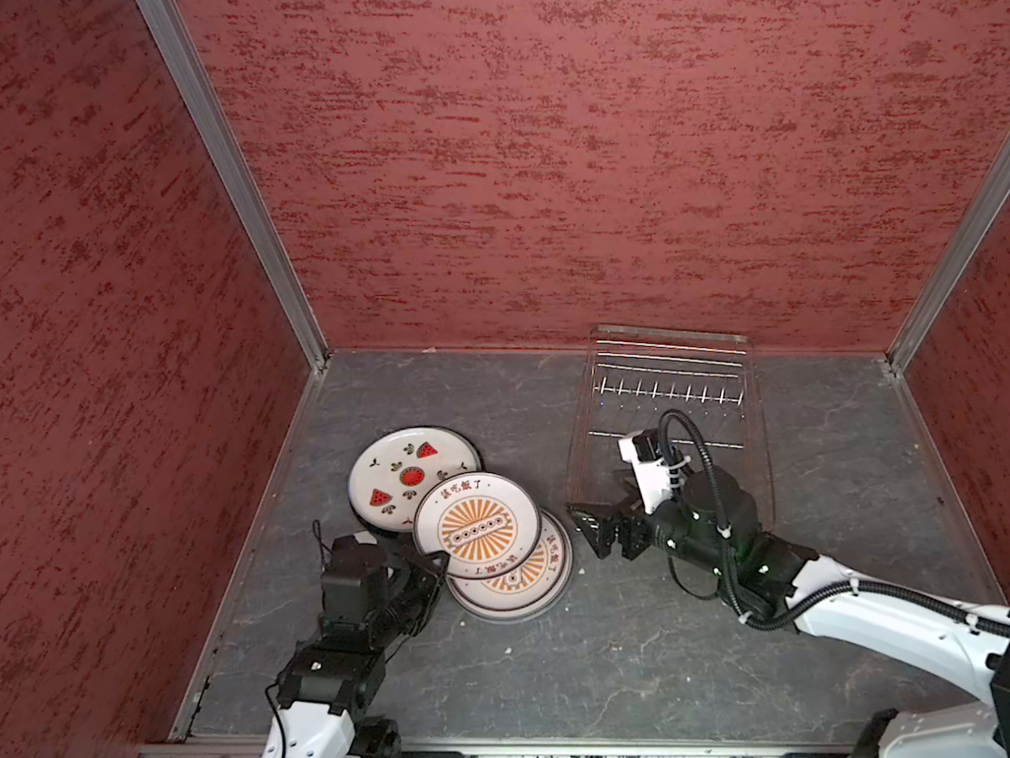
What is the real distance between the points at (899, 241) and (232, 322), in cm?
114.7
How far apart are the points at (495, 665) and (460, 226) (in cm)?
70.9
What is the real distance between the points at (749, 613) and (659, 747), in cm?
31.6
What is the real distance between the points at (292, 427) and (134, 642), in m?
0.499
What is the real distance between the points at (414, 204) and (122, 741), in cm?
84.9
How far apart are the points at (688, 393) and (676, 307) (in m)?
0.206
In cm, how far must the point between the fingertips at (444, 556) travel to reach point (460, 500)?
9.5
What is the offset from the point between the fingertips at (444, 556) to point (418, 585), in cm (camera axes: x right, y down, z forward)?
-0.8, 1.0, -10.2
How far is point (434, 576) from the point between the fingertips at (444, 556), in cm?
11.4
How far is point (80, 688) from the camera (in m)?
0.680
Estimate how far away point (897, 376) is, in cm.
129.3
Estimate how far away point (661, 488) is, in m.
0.705
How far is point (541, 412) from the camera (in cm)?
116.5
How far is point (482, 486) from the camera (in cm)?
92.1
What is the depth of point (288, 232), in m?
1.067
